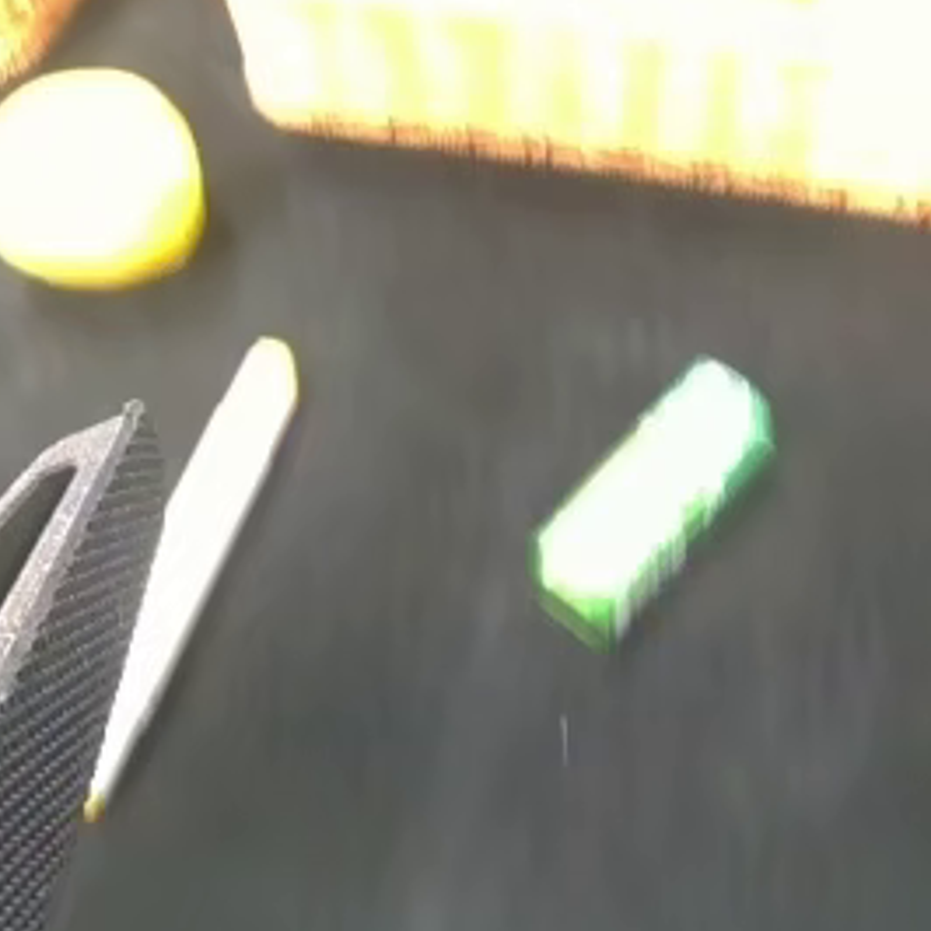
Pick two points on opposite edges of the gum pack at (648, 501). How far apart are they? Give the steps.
True size: about 9.2 cm
Edge pixels: (554, 613), (751, 381)
Size in pixels = sqrt((751 - 554)^2 + (613 - 381)^2) = 304 px
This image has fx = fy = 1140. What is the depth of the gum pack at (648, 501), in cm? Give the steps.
Depth = focal length * true size / size in pixels = 1140 * 9.2 / 304 = 34.5 cm
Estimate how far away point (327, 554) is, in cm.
35.4
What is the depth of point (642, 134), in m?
0.41
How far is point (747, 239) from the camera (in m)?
0.40
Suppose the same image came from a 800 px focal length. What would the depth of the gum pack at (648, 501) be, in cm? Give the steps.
Depth = focal length * true size / size in pixels = 800 * 9.2 / 304 = 24.2 cm
